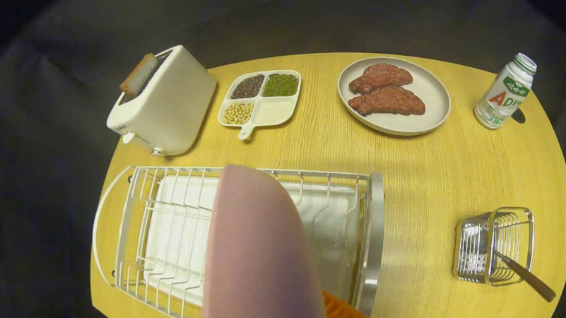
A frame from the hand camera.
The surface at (316,56) and the surface at (268,68) sit about 116 mm from each other.
The distance between the lens and the surface at (143,152) is 492 mm.
Relative to the camera, the surface at (268,68) is deeper than the surface at (417,242) by 251 mm.
The estimated depth of the surface at (316,56) from the camera is 489 mm.
The surface at (434,96) is at a depth of 345 mm.
